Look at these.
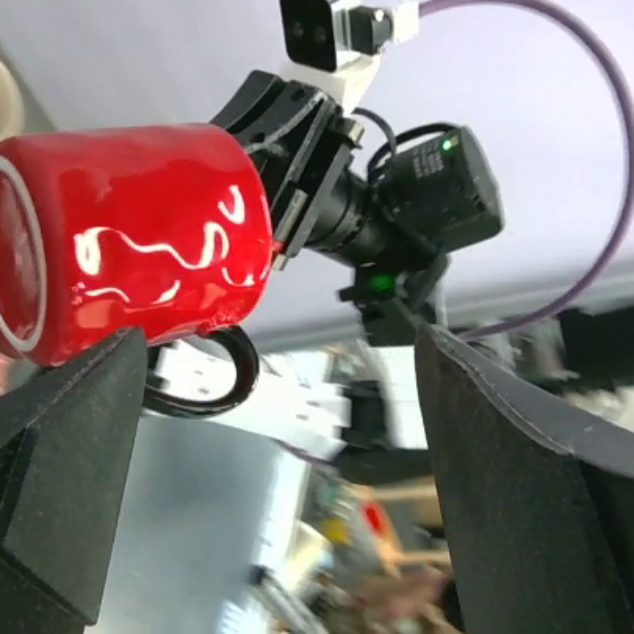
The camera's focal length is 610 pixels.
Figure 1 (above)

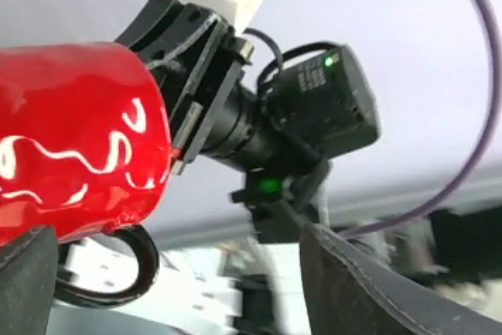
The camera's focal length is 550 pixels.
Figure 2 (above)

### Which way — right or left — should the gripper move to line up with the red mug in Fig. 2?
Left.

